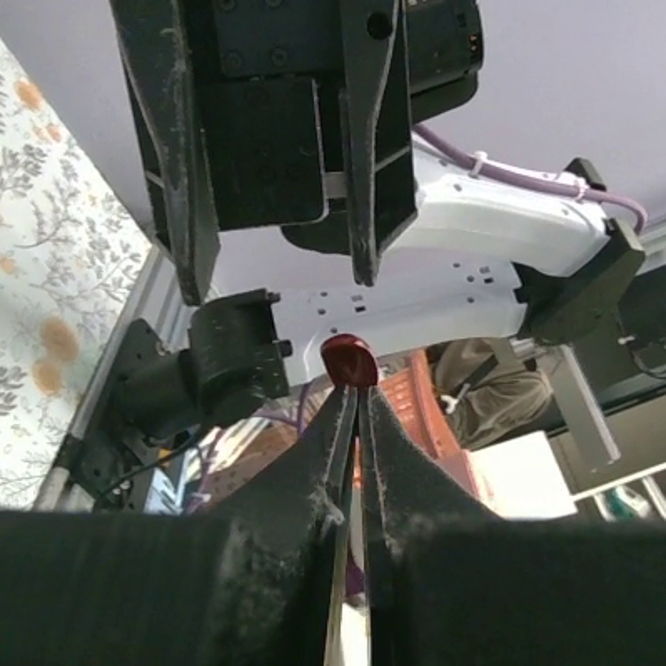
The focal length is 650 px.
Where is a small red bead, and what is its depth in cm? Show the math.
Pixel: (351, 364)
Edges: (341, 334), (359, 388)
Size in pixels = √((359 − 341)² + (388 − 334)²) = 57 px
Actual size ≈ 1.3 cm
Depth = focal length × actual size ÷ size in pixels = 650 × 1.3 ÷ 57 = 14.8 cm
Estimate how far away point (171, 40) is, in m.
0.18
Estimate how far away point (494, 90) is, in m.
0.72
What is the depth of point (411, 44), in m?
0.29
